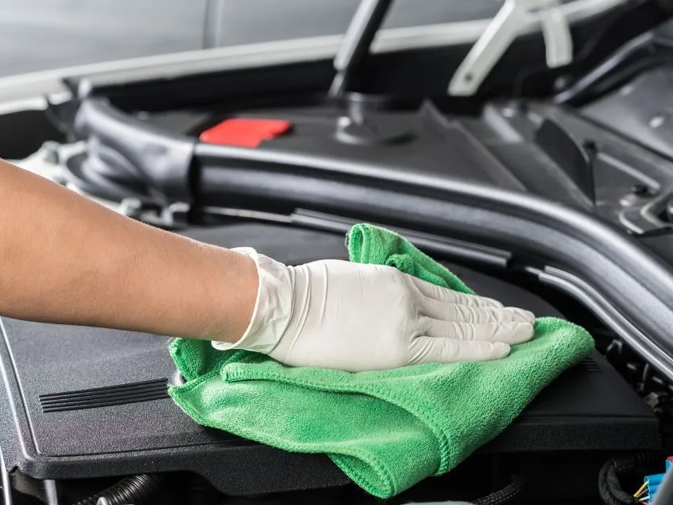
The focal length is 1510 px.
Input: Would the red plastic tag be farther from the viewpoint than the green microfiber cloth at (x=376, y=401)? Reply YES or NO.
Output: YES
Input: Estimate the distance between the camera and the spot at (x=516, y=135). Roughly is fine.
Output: Approx. 141 centimeters
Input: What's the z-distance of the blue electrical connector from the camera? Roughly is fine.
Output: Approx. 95 centimeters
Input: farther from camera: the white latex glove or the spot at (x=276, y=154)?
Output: The spot at (x=276, y=154)
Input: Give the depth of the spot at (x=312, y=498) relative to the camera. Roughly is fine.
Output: Approx. 96 centimeters
